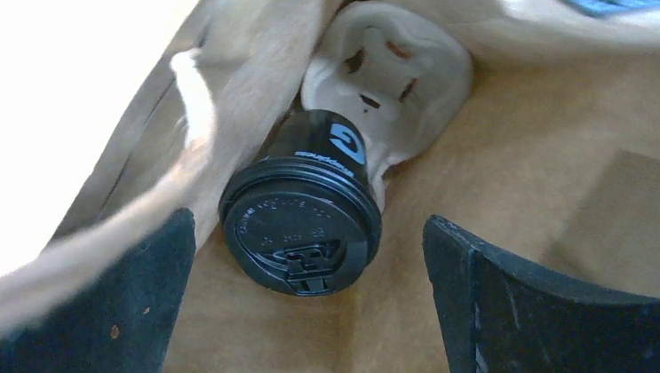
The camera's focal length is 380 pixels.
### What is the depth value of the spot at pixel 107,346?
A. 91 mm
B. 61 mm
A

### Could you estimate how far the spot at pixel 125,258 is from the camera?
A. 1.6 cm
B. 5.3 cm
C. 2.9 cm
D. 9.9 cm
D

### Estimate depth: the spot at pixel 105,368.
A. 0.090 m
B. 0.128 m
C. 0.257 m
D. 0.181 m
A

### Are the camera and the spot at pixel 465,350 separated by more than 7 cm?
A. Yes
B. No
A

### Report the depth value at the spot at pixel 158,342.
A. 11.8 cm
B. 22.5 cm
A

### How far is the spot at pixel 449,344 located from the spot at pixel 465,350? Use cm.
1.3 cm.

